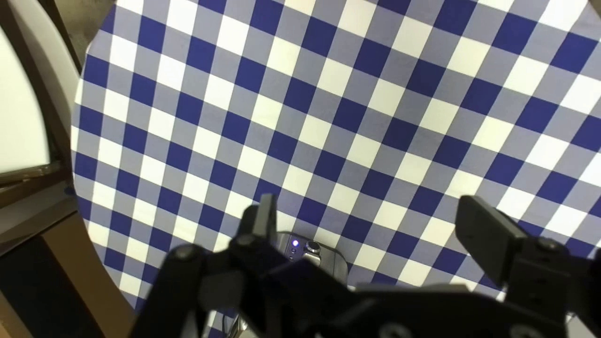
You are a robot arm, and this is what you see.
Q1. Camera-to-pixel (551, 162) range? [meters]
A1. 0.509 m

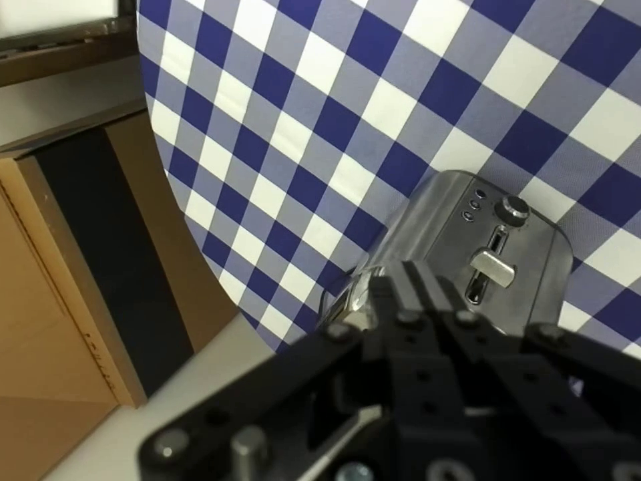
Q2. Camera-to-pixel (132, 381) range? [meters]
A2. 1.024 m

